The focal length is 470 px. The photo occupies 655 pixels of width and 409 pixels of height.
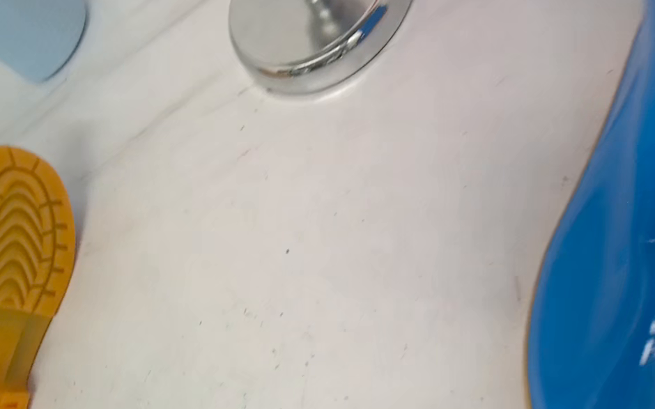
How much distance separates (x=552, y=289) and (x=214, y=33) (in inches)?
13.59

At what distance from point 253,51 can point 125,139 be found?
15.3 centimetres

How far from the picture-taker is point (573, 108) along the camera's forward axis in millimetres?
254

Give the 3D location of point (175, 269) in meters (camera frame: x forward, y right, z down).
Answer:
(0.350, -0.111, 0.046)

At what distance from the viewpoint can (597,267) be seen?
0.177 metres

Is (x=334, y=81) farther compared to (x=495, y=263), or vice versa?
(x=334, y=81)

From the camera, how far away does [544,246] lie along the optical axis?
0.773ft

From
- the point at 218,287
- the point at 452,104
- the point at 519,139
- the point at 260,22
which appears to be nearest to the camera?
the point at 519,139

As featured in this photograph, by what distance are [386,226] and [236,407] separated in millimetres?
139

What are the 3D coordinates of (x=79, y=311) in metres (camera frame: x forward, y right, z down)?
(0.383, -0.198, 0.081)

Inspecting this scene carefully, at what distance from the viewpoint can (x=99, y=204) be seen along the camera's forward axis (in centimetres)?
41.8

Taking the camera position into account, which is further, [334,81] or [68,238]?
[68,238]

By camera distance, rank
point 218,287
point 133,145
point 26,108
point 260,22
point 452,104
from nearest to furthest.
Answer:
point 452,104, point 218,287, point 260,22, point 133,145, point 26,108

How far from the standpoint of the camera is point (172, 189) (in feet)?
1.255

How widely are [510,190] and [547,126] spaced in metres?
0.039

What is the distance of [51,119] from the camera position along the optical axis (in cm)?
50.2

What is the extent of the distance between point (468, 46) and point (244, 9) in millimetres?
182

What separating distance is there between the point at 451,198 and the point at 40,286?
1.064ft

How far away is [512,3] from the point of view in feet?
0.972

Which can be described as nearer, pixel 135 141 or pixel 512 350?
pixel 512 350

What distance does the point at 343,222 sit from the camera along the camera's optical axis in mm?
297

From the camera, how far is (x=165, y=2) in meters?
0.480

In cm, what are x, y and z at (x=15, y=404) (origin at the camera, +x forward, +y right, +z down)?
(35.9, -23.6, 14.3)
